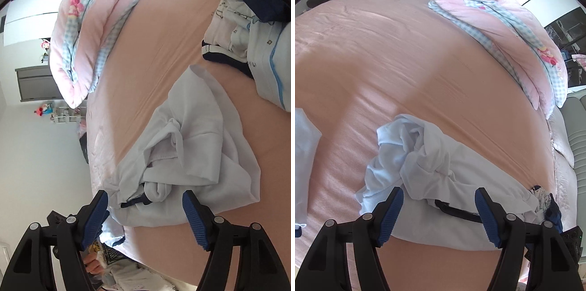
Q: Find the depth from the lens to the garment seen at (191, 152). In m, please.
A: 0.122m
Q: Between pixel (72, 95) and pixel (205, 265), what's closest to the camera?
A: pixel (205, 265)
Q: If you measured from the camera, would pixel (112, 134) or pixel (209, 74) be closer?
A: pixel (209, 74)
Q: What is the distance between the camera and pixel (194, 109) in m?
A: 0.119m
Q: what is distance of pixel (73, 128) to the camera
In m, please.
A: 2.440m
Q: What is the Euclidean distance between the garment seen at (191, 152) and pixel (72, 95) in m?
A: 0.863m
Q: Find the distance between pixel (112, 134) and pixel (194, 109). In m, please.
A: 0.415m
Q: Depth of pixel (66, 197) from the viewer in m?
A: 1.798m
